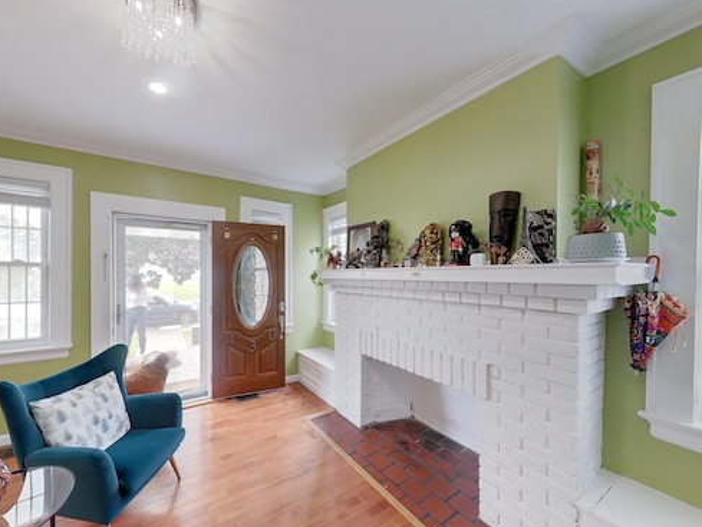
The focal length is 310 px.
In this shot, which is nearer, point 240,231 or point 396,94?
point 396,94

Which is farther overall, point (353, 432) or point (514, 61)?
point (353, 432)

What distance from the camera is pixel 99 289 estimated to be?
101 inches

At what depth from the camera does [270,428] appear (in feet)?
8.62

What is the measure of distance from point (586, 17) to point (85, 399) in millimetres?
3246

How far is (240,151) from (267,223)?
1.01 m

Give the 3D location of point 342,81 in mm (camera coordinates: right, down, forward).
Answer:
(-84, -1129, 1992)

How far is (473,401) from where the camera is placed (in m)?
2.44

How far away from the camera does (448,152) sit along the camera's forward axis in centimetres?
224

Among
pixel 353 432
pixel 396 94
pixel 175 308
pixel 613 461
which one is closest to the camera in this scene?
pixel 613 461

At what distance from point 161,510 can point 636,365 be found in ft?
8.71

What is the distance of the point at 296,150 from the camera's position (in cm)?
298

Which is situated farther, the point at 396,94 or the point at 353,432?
the point at 353,432

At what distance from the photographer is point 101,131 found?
2.37 m

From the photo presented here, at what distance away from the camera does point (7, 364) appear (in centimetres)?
211

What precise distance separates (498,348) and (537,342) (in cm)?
19

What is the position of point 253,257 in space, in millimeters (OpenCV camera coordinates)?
(-1199, -60, 3550)

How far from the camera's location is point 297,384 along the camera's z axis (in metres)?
3.78

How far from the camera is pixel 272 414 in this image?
291cm

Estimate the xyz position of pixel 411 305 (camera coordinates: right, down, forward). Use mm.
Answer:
(401, 309, 2299)

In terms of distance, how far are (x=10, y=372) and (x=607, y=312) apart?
4.17 metres

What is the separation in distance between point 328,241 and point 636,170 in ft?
9.62

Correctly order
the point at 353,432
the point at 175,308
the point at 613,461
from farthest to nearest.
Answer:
1. the point at 175,308
2. the point at 353,432
3. the point at 613,461
